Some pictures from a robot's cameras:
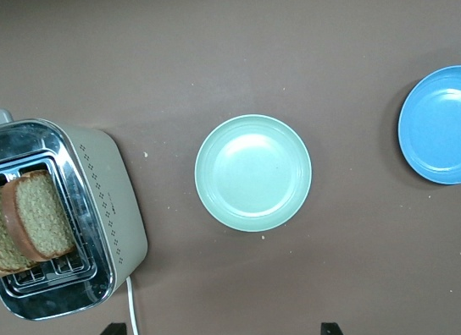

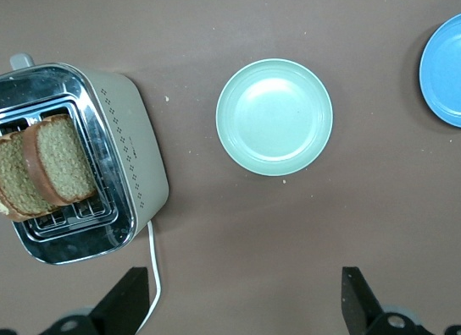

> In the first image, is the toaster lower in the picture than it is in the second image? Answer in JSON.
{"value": "yes"}
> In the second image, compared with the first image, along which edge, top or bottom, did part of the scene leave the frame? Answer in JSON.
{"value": "top"}
